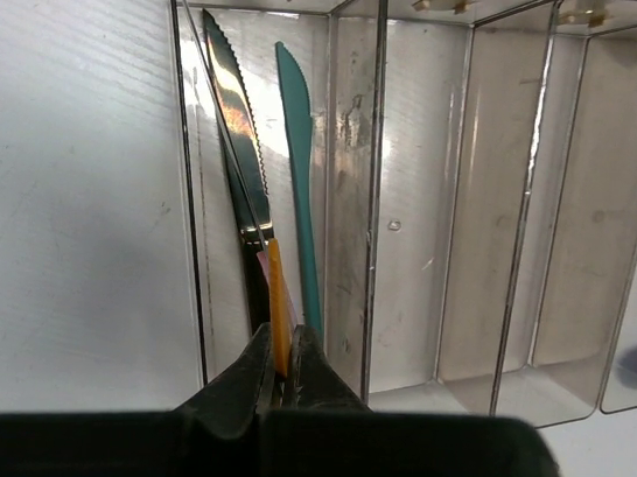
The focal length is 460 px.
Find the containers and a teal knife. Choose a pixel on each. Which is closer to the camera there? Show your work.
Containers: pixel (442, 257), depth: about 28.7 cm
Teal knife: pixel (296, 152), depth: about 23.9 cm
Depths: 23.9 < 28.7
Answer: teal knife
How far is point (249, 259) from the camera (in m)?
0.245
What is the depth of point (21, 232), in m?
0.218
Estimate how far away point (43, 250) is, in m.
0.223
